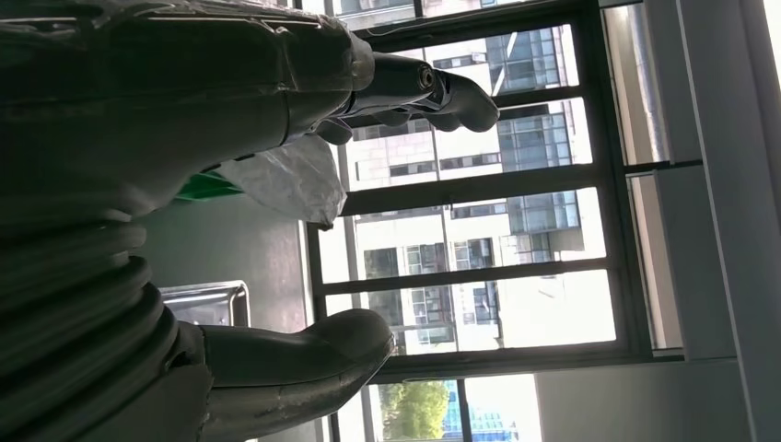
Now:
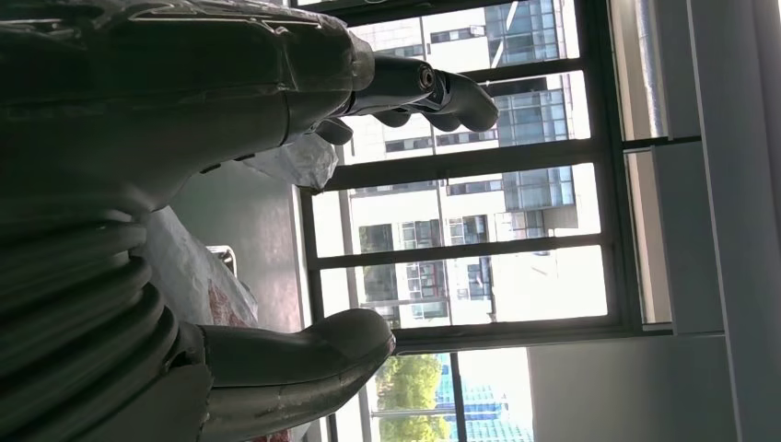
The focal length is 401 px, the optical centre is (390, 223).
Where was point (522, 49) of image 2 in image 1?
[523, 74]
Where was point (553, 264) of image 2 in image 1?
[560, 288]
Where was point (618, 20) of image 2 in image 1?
[616, 49]
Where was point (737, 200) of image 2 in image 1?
[742, 223]
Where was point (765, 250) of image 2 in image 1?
[774, 273]
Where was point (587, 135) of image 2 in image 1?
[589, 160]
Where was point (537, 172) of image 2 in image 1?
[541, 196]
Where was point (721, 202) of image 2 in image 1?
[726, 225]
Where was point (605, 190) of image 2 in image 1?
[609, 214]
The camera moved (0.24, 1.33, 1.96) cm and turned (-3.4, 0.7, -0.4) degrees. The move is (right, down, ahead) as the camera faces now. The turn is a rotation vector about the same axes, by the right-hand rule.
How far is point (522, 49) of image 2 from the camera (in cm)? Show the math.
Same point in image 1: (523, 74)
Lens distortion: small
Without the rotation = (523, 74) rotated by (3.4, -0.7, 0.4) degrees = (522, 48)
Parallax in y = 48 - 49 = -1 px, too small to triangulate
Depth by eye ≈ 307.5 cm
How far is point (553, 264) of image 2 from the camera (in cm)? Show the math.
Same point in image 1: (560, 288)
Lens distortion: small
Without the rotation = (560, 288) rotated by (3.4, -0.7, 0.4) degrees = (553, 265)
Parallax in y = 265 - 264 = 1 px, too small to triangulate
Depth by eye ≈ 291.3 cm
